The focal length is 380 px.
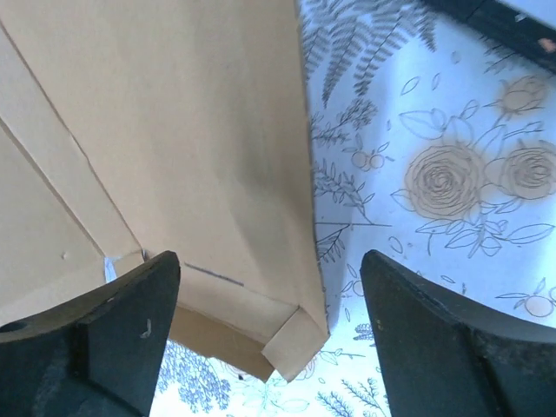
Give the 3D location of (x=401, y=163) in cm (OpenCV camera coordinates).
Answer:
(7.1, -2.6, 21.7)

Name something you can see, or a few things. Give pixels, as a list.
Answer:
- paper box [117, 130]

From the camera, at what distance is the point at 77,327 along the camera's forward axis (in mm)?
74

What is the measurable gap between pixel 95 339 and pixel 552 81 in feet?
0.735

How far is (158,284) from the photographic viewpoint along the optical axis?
0.116 meters

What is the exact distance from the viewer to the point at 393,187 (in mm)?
218

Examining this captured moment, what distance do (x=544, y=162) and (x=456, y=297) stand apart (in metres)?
0.135

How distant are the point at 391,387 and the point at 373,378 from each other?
0.413 ft

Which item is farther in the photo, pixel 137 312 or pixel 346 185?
pixel 346 185

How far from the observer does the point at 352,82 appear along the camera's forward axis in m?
0.229

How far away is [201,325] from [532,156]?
0.743 feet

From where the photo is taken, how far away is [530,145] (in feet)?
0.624

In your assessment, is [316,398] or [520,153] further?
[316,398]

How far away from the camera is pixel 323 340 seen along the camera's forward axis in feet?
0.765

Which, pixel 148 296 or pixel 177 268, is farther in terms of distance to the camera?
pixel 177 268

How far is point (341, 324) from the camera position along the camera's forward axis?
23.0 centimetres

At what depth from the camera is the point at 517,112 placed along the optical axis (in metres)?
0.193

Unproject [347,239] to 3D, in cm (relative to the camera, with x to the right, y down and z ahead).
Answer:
(4.2, 1.9, 22.9)
